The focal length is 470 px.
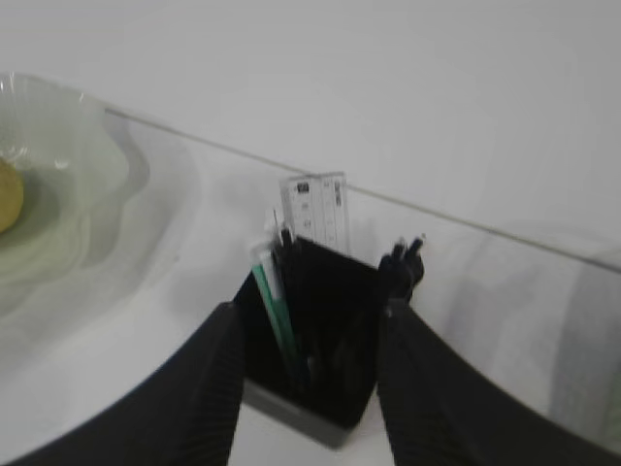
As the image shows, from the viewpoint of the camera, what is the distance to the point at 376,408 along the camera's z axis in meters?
0.294

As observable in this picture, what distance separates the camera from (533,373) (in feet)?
0.993

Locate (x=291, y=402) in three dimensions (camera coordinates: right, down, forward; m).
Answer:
(-0.009, 0.080, 0.204)

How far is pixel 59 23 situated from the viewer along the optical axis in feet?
1.619

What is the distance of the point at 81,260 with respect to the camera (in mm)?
346

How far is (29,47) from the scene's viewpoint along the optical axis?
474 millimetres

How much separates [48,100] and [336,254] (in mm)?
280

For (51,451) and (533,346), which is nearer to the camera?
(51,451)

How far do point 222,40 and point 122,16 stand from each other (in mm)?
114

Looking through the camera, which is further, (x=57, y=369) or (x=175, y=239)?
(x=175, y=239)

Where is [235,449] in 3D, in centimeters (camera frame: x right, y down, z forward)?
(-4.5, 13.8, 28.2)

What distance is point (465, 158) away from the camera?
0.393m

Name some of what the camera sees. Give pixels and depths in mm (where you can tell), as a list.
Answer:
- green pen (274, 311): 239 mm
- clear ruler (315, 210)

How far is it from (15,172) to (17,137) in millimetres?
54

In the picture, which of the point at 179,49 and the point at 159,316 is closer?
the point at 159,316

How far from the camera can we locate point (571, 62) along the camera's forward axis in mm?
451

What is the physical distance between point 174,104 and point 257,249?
264 mm

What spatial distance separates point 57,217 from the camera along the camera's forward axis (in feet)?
1.193
